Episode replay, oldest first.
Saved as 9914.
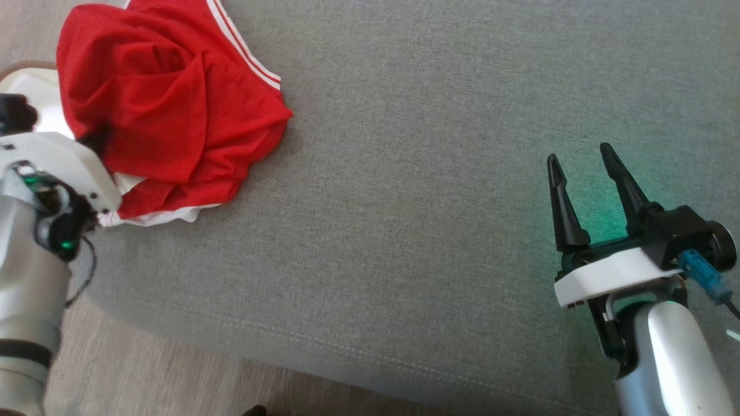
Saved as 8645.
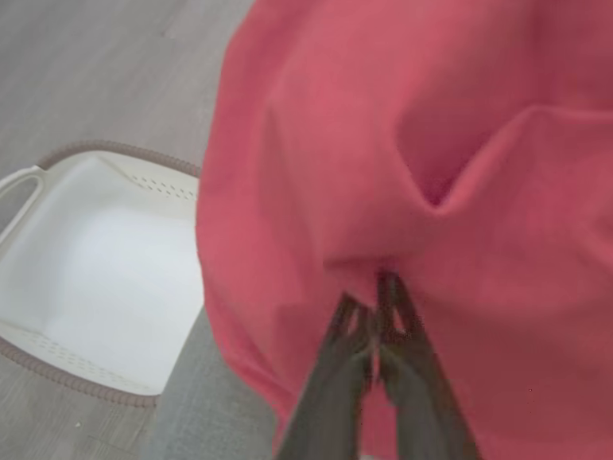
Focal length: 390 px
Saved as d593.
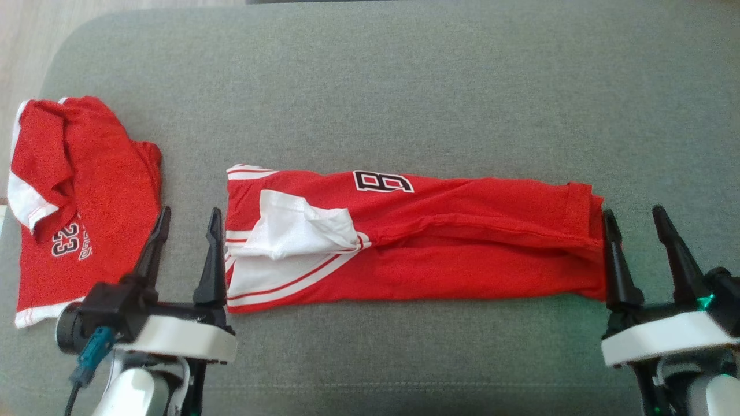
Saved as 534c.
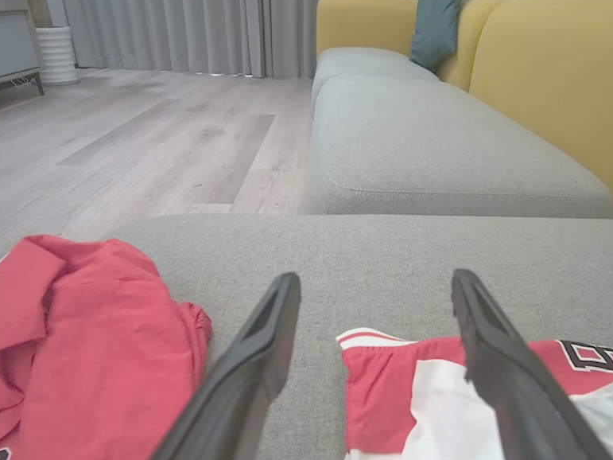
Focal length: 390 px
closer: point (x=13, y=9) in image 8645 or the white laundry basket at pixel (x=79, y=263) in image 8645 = the white laundry basket at pixel (x=79, y=263) in image 8645
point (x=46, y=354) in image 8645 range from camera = 41.0 cm
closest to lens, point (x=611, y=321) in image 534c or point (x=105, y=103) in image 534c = point (x=611, y=321) in image 534c
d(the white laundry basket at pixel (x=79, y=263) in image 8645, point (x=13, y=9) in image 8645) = 69.7 cm
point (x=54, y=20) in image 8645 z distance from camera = 84.4 cm
